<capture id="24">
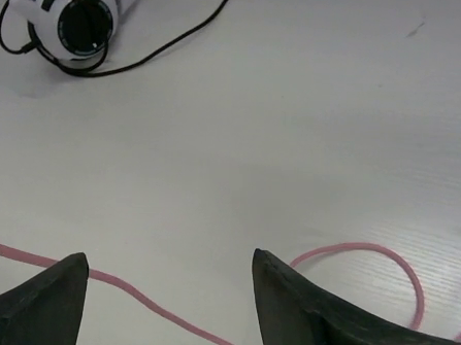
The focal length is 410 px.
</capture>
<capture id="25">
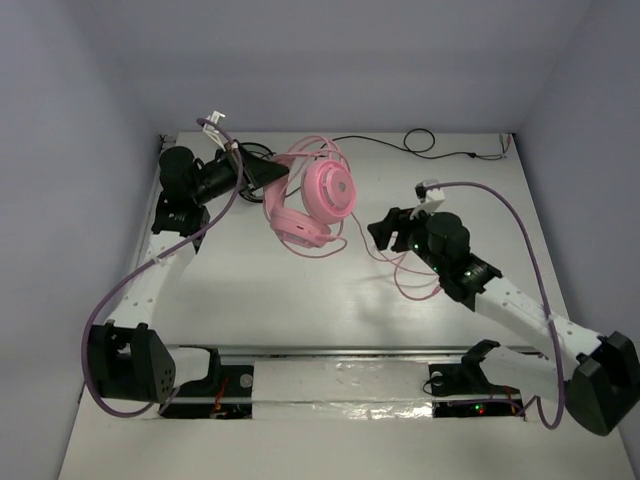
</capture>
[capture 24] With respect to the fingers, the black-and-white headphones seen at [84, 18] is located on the left.
